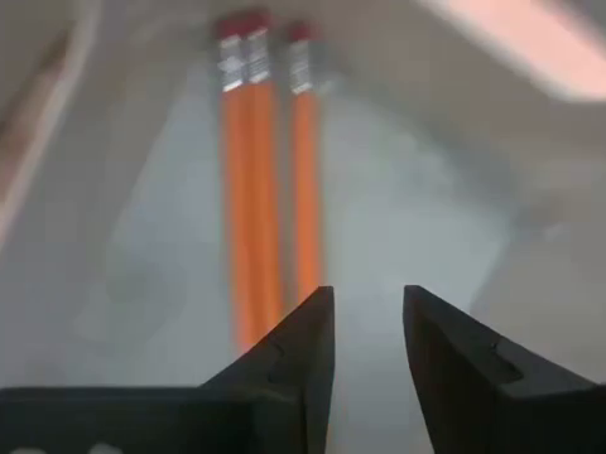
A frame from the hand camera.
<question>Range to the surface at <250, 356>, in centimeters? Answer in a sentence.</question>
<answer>The distance between the lens and the surface at <250, 356> is 6.9 cm.</answer>
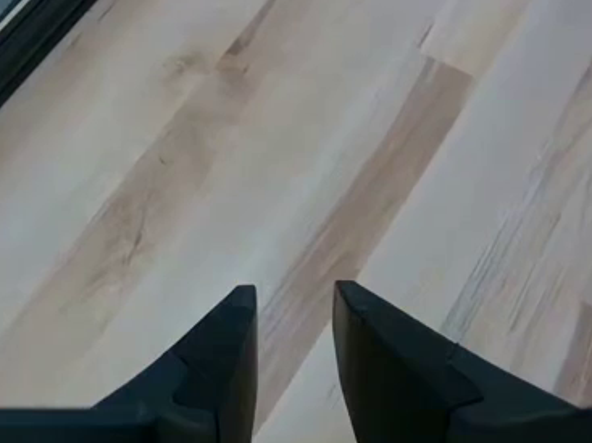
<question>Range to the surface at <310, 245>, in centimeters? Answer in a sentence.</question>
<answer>The distance between the lens and the surface at <310, 245> is 26.3 cm.</answer>
